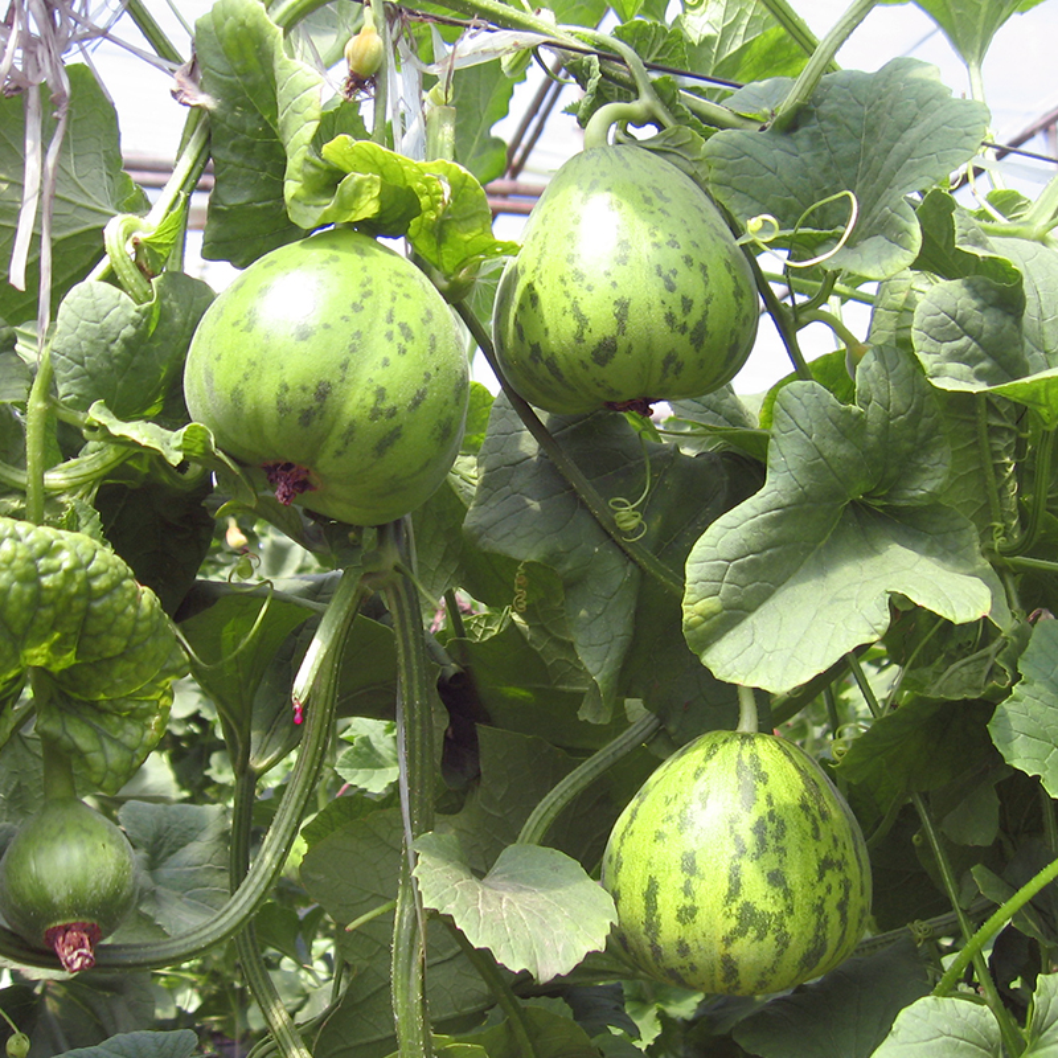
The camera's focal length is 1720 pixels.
the small green melon at (335, 377) depth = 59.9 centimeters
viewer distance to the large green leaf at (835, 534) = 67.8 centimeters
lens-to-point at (799, 472) distance = 65.5 centimeters
3D dist the small green melon at (335, 377) to the large green leaf at (835, 534) = 21.2 centimeters
Euclidean distance the point at (820, 458) to the point at (627, 307) = 9.4 centimeters
depth reading for the point at (627, 307) = 64.9 centimeters
